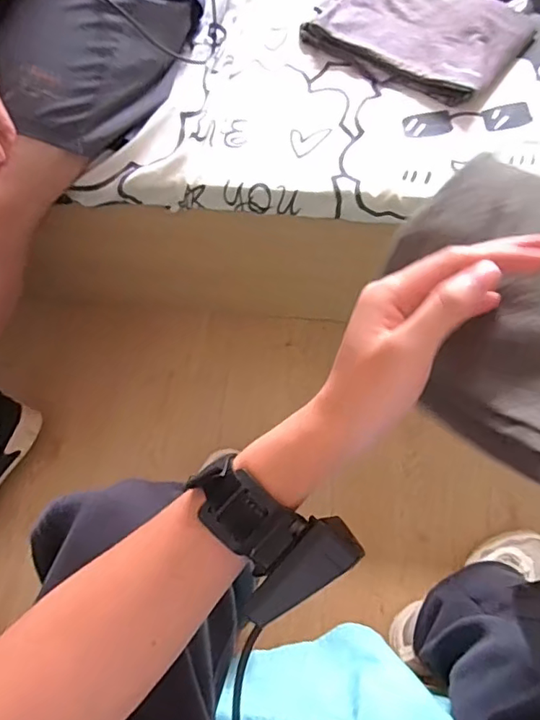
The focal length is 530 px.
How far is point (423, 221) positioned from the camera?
360 millimetres

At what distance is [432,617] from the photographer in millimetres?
648

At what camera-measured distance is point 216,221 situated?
93.8 centimetres

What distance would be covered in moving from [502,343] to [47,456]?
0.784 m

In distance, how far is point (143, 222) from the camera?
920mm

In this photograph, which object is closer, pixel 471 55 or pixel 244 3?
pixel 471 55

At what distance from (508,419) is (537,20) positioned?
0.748 meters

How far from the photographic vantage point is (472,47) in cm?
72.5

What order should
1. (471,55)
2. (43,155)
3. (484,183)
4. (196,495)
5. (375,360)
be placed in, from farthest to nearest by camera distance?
(471,55) > (43,155) > (484,183) > (196,495) > (375,360)

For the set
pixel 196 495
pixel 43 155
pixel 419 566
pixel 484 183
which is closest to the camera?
pixel 196 495

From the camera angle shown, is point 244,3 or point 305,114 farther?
point 244,3

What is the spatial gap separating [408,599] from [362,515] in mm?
141

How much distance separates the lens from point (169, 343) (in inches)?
38.37

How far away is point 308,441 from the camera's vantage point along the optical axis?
11.24 inches

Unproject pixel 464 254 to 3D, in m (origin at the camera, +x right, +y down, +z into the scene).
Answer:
(0.104, -0.056, 0.275)

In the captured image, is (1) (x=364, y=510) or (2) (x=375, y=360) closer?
(2) (x=375, y=360)

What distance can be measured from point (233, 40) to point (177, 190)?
10.60 inches

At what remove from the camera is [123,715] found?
292 mm

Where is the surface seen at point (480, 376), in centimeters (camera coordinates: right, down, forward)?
(13.6, 1.1, 33.3)

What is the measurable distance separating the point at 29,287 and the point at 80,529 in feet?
2.070

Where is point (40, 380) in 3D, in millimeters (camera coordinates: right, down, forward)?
(-381, 34, 921)

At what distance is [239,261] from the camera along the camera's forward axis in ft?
3.149

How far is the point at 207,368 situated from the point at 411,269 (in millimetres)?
727
